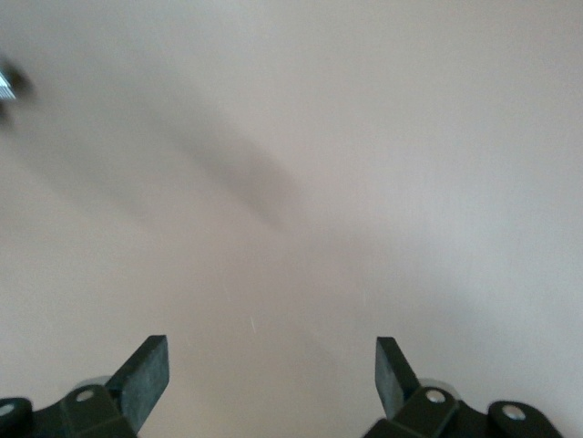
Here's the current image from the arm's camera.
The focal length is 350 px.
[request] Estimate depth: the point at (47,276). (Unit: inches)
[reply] 11.4 inches
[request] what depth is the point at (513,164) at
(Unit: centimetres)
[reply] 25.9 centimetres
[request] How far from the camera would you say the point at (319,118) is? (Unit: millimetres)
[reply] 252 millimetres
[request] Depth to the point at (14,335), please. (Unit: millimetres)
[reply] 306 millimetres
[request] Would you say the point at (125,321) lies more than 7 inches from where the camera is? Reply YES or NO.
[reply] YES
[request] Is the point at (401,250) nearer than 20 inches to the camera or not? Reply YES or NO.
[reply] YES
